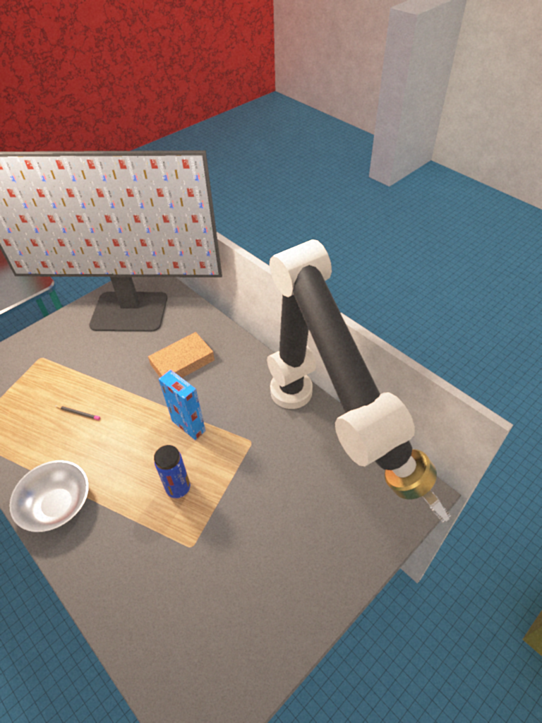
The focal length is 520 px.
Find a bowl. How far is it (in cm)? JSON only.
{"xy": [49, 496], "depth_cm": 121.4}
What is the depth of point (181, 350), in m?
1.453
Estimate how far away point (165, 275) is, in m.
1.490
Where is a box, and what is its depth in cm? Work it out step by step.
Pixel: (182, 356)
Endpoints: (156, 371), (207, 345)
Apparent span = sqrt((207 - 156)^2 + (371 - 345)^2) = 57 px
Real span: about 15.9 cm
Depth = focal length * real span / apparent span = 520 * 15.9 / 57 = 145.1 cm
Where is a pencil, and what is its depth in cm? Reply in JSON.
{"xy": [79, 412], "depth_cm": 136.0}
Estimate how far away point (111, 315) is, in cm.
159.4
